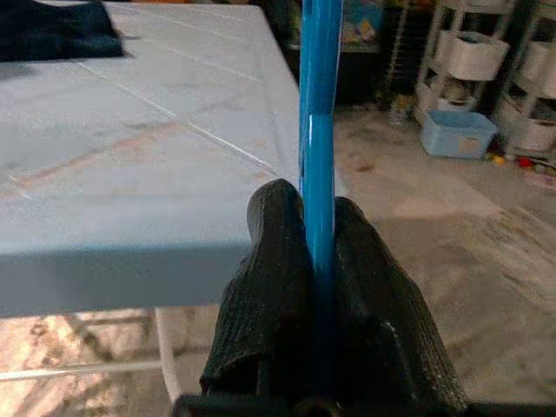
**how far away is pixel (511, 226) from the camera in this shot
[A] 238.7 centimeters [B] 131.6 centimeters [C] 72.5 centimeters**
[B] 131.6 centimeters

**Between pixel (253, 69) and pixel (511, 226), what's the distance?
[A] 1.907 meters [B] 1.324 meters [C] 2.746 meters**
[B] 1.324 meters

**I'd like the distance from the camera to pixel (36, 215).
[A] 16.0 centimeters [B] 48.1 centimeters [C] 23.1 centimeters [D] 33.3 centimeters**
[A] 16.0 centimeters

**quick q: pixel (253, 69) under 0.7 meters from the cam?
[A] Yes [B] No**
[A] Yes

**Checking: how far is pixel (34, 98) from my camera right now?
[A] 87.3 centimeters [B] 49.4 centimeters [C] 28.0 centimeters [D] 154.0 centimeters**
[C] 28.0 centimeters

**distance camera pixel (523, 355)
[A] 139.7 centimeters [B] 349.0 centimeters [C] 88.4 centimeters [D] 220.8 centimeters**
[C] 88.4 centimeters

